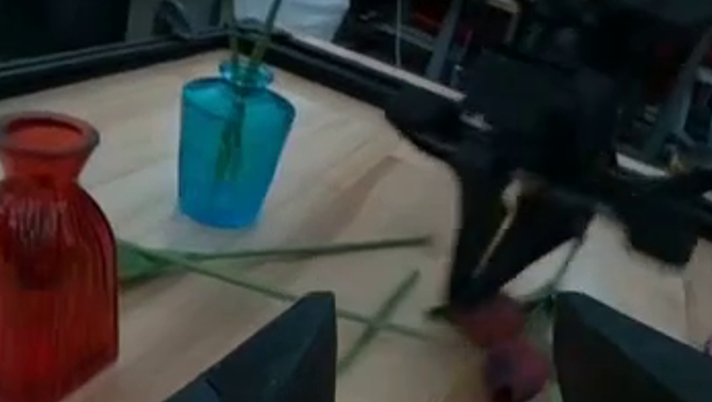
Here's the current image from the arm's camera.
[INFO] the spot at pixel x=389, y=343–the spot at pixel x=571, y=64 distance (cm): 18
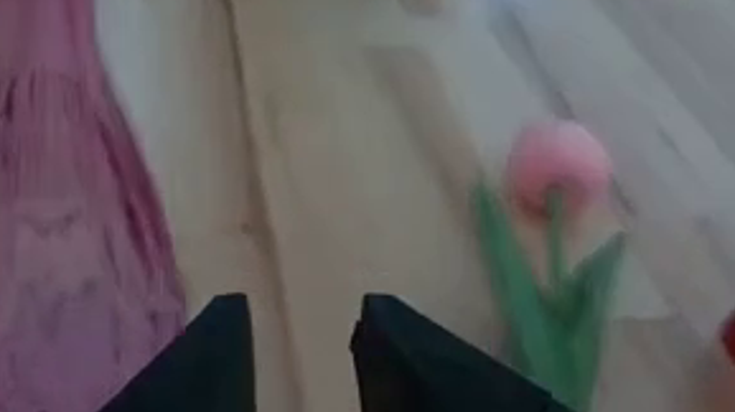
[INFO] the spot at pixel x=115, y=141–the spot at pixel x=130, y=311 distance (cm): 5
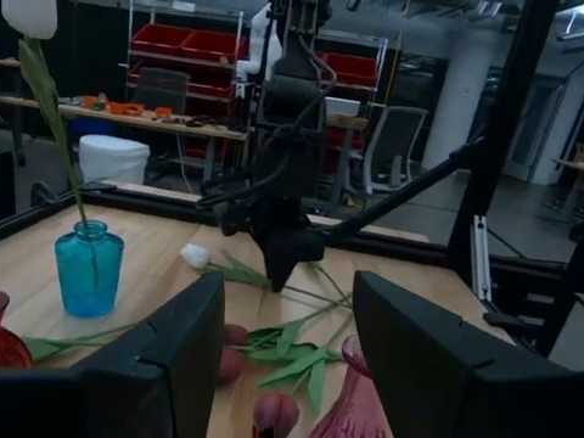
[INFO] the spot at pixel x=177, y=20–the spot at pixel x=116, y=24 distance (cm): 58
